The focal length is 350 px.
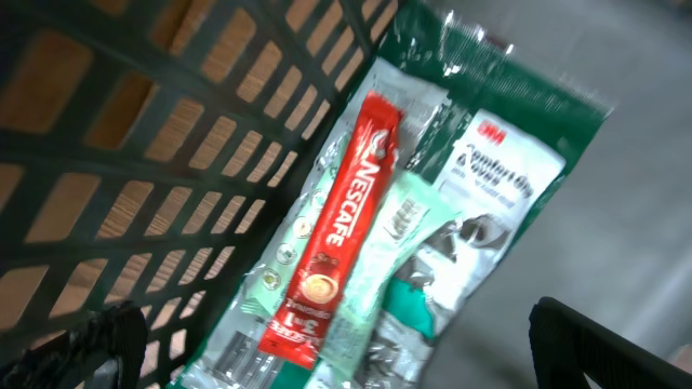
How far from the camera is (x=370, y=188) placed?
17.9 centimetres

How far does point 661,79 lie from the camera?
19.8 cm

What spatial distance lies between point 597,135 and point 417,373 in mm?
173

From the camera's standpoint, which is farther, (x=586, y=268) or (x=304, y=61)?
(x=586, y=268)

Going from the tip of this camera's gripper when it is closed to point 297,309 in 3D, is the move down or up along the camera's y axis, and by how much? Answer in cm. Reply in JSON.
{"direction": "down", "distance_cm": 2.8}

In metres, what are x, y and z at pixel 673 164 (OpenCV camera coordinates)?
(0.185, -0.017, 0.196)

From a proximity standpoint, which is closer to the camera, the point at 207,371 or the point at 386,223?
the point at 386,223

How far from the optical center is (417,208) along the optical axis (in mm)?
192

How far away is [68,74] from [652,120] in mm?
270

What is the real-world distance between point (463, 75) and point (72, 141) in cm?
19.3

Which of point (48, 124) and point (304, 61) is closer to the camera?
point (48, 124)

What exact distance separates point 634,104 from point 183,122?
239mm

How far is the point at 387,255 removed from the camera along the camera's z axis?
0.610 feet

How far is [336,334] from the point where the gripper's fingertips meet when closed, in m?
0.111

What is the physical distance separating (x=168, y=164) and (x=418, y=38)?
0.524 feet

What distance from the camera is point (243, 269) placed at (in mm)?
232

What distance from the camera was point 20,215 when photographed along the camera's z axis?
0.101 metres

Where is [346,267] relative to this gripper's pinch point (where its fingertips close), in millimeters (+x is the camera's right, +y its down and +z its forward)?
(1, 5, 92)

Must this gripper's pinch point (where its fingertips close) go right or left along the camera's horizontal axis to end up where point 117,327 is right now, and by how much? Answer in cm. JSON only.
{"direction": "left", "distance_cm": 4.6}

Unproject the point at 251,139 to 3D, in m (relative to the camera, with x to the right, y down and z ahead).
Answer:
(-0.047, -0.027, 0.171)

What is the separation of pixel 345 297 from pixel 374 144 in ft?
0.280

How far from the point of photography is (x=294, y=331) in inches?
7.62

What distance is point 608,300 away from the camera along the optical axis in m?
0.200

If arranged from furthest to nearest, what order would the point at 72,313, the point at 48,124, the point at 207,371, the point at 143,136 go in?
the point at 207,371 > the point at 72,313 > the point at 143,136 > the point at 48,124

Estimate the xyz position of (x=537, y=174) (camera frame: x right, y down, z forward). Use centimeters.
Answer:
(11.0, -1.2, 20.0)

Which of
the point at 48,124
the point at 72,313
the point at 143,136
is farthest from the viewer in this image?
the point at 72,313

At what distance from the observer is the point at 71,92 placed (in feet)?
0.299
